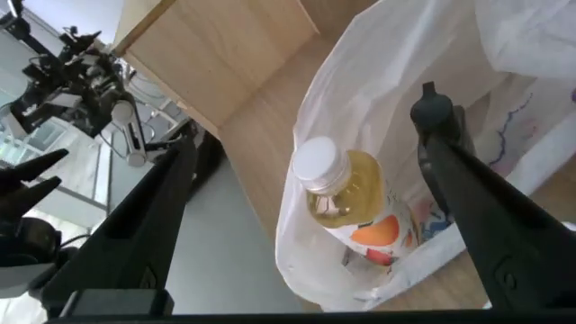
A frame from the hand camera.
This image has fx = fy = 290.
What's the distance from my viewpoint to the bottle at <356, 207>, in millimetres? 235 millimetres.
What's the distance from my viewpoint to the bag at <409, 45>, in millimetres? 243 millimetres.
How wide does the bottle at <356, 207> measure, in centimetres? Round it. Something like 6 centimetres.
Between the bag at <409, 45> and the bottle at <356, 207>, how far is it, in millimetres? That's roughly 141 millimetres.
